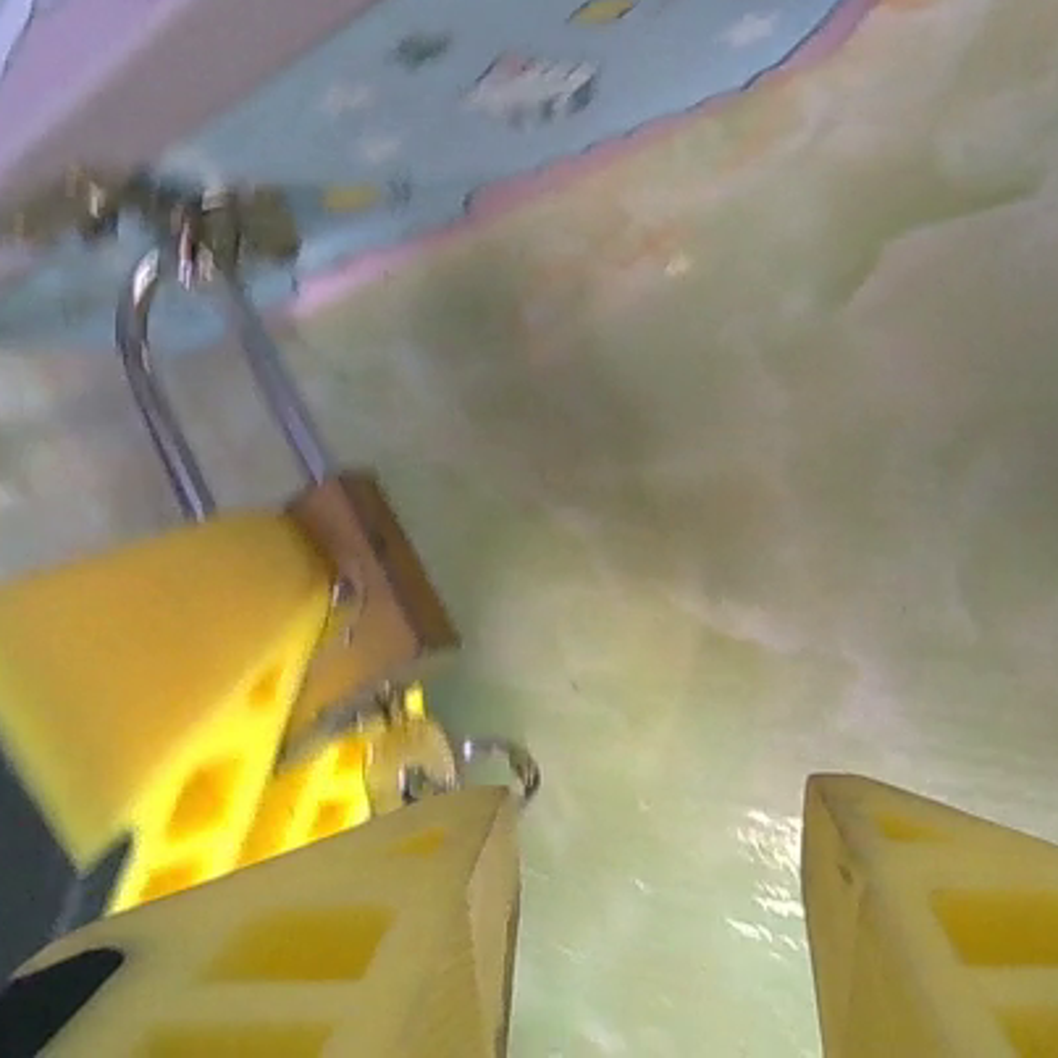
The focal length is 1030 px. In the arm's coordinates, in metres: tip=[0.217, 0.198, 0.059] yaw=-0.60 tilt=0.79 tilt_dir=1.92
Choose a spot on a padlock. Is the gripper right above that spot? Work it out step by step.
Padlock: at (366, 581)
Spot straight below the gripper: (894, 710)
Offset right in the image ≈ -0.043 m
Offset up in the image ≈ 0.020 m
Image right, in the arm's axes = (cos(yaw), sin(yaw)) = (cos(-0.60), sin(-0.60)) = (0.825, -0.565)
Image up, in the arm's axes = (-sin(yaw), cos(yaw)) = (0.565, 0.825)
Move = offset right * image right + offset up * image up = -0.043 * (0.825, -0.565) + 0.020 * (0.565, 0.825) = (-0.024, 0.041) m
Target = tip + move = (0.217, 0.198) + (-0.024, 0.041) = (0.193, 0.239) m
Distance to move = sqrt((-0.024)^2 + 0.041^2) = 0.048 m
Lined up (within 0.02 m)? 0.048 >= 0.02, so no
